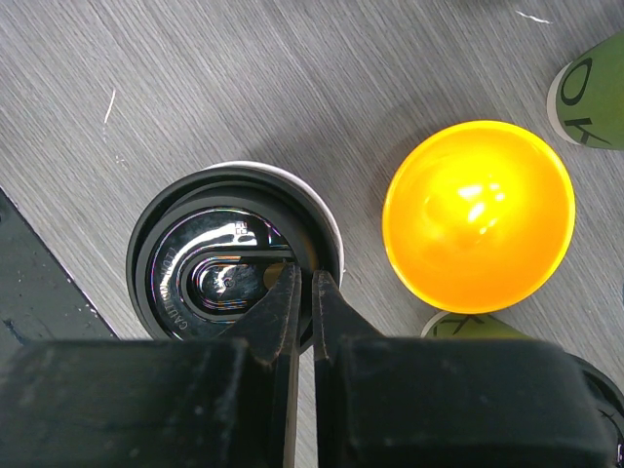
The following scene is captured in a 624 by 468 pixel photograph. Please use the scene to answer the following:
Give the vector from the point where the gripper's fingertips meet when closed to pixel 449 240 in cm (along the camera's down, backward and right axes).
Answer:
(-1.3, -10.6, 9.4)

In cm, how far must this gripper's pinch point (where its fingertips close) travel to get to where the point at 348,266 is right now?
13.6

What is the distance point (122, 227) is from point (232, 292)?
0.17 m

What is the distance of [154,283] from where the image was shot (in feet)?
0.47

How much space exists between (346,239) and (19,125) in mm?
242

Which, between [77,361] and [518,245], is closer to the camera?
[77,361]

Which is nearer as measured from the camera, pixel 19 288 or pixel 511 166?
pixel 511 166

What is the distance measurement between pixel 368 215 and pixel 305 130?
0.245ft

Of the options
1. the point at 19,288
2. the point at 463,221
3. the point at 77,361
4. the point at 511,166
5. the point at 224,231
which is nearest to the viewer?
the point at 77,361

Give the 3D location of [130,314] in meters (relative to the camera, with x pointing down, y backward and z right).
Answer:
(0.061, -0.287, -0.138)

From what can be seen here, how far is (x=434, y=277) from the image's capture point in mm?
240

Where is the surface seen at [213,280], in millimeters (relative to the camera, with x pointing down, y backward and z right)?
(18, -146, -38)

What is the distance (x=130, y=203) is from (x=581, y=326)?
35.1cm

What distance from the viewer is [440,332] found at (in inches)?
10.13

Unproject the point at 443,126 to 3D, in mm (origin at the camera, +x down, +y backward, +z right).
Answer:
(-75, -265, 90)

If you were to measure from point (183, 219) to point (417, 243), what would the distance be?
15.8 centimetres

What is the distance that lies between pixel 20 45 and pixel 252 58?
0.15 metres

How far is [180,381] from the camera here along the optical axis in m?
0.03

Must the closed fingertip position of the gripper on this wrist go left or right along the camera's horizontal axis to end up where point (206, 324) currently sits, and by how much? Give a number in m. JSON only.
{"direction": "left", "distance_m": 0.039}

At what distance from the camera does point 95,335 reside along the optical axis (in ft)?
0.95

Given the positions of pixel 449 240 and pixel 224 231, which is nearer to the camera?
pixel 224 231

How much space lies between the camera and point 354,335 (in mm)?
83

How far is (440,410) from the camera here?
0.099ft

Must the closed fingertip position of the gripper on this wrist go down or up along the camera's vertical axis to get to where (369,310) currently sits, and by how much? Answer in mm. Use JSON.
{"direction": "down", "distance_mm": 40}

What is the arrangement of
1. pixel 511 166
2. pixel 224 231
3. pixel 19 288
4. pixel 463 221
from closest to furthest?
pixel 224 231 < pixel 511 166 < pixel 463 221 < pixel 19 288

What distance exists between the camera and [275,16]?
252mm

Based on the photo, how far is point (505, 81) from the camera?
10.23 inches
